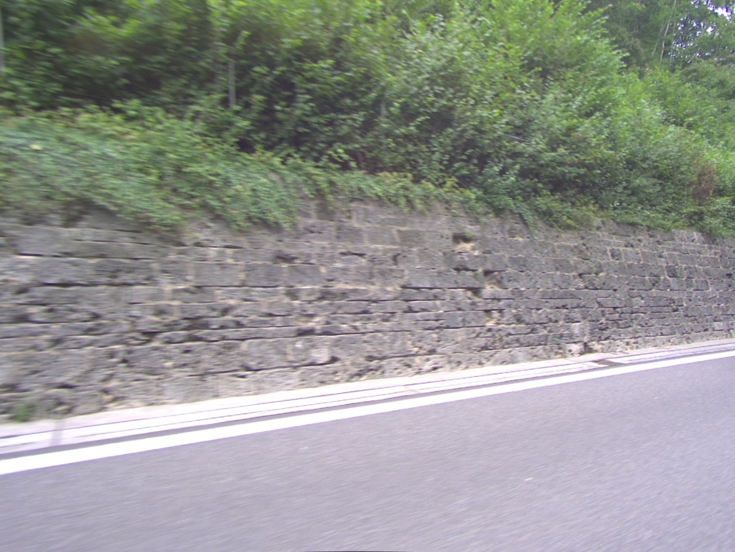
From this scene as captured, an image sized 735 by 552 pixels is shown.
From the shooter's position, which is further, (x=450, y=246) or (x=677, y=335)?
(x=677, y=335)

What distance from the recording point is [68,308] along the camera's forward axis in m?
4.71

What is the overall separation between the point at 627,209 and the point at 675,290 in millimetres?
2347

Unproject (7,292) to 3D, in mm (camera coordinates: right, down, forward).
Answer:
(-3608, 158, 4462)

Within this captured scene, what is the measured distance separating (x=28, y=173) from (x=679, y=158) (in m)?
14.8

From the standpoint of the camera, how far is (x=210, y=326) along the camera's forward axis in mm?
5407

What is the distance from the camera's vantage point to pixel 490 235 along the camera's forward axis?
8.45m

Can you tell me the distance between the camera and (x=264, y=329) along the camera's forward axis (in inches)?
225

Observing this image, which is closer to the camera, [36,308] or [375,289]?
[36,308]

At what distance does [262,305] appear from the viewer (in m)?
5.80

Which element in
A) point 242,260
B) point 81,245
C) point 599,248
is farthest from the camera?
point 599,248

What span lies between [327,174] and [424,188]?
184 centimetres

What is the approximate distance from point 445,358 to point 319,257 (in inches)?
99.7

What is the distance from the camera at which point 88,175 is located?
5.04 m

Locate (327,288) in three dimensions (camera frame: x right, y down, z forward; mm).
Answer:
(-560, 164, 6330)

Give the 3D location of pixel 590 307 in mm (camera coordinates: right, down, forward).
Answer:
(4645, 640, 9535)

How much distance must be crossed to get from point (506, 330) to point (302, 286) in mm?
3993

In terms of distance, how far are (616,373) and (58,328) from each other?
7827 mm

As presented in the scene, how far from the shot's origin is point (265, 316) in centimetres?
579

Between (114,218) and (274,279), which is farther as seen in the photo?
(274,279)

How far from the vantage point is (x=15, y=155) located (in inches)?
187

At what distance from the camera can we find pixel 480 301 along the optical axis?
25.9 ft

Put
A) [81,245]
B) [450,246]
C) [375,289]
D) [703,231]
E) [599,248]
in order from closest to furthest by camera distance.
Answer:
1. [81,245]
2. [375,289]
3. [450,246]
4. [599,248]
5. [703,231]
